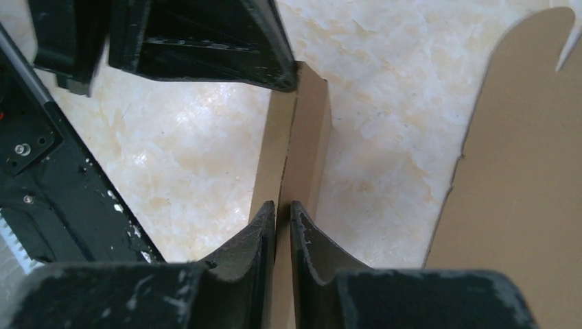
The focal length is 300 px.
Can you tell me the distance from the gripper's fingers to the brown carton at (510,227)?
About 24.5cm straight-line.

